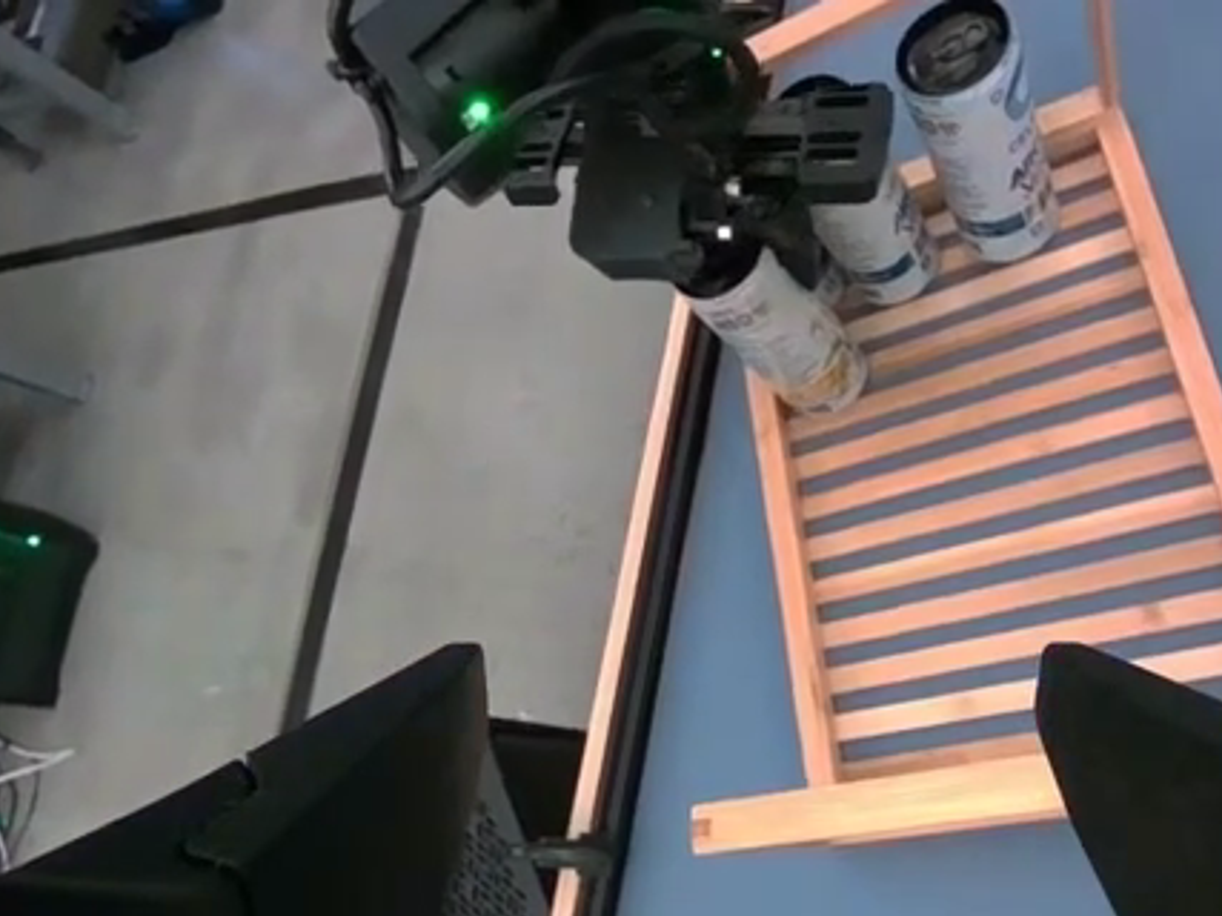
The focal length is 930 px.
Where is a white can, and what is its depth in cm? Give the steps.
Position in the image: (762, 313)
Opposite edges: (749, 365), (816, 298)
Size in the image = √((816 − 749)² + (365 − 298)²) = 95 px
Actual size ≈ 5.4 cm
Depth = focal length × actual size / size in the image = 930 × 5.4 / 95 = 52.9 cm
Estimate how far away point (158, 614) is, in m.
2.301
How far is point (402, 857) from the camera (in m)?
0.082
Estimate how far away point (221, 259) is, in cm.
261.5
